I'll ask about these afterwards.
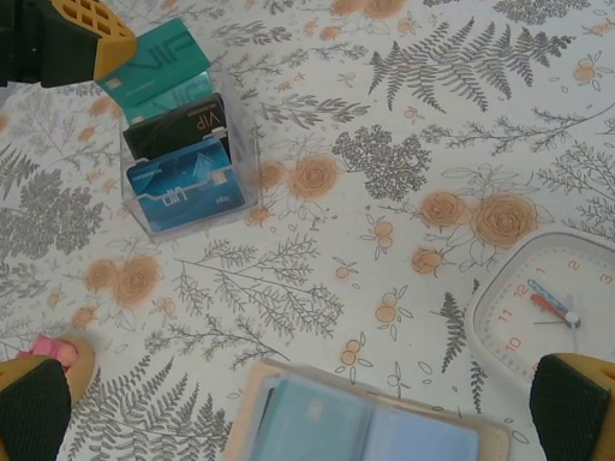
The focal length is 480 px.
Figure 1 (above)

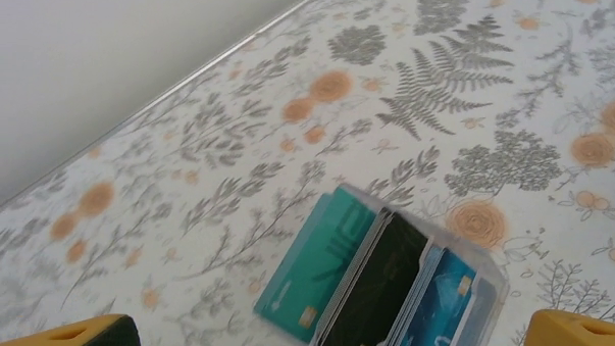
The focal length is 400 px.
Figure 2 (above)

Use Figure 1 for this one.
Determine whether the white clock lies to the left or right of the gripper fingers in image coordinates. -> right
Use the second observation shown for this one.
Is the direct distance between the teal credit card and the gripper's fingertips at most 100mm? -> Nope.
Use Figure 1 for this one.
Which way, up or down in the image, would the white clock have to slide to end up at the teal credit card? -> up
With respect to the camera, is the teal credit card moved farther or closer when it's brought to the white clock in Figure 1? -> closer
